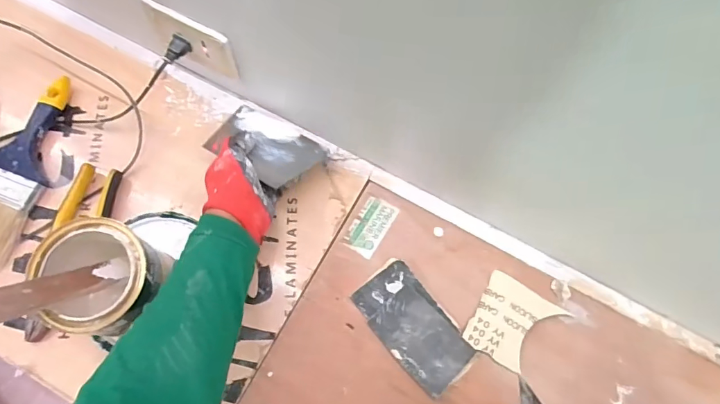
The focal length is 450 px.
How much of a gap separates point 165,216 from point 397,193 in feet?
0.979

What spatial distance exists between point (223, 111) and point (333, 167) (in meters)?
0.175

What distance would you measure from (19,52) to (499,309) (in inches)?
29.64

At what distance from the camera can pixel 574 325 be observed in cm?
54.2

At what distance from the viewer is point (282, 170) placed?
533 millimetres

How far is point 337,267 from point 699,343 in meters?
0.445

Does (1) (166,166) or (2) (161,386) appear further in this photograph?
(1) (166,166)

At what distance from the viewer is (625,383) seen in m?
0.526

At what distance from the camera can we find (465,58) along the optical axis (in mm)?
463

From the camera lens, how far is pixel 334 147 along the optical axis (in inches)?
23.59

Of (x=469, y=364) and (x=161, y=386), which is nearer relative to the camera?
(x=161, y=386)

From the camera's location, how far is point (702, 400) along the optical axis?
1.742 feet

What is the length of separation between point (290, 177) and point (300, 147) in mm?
56

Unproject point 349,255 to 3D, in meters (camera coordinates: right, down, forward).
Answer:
(-0.014, 0.067, 0.555)

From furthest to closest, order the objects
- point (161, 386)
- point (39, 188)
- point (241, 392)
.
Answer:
point (39, 188)
point (241, 392)
point (161, 386)

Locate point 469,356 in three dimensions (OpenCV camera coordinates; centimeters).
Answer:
(12.5, 17.8, 51.3)

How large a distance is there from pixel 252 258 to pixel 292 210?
12.7 centimetres

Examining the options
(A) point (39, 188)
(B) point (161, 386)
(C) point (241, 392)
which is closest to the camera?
(B) point (161, 386)

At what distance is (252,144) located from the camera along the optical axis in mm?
538

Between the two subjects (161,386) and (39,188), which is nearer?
(161,386)

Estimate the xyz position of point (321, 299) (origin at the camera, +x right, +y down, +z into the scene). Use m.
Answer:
(-0.047, 0.118, 0.535)

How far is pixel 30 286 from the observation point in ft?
1.177

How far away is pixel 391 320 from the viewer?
525 millimetres
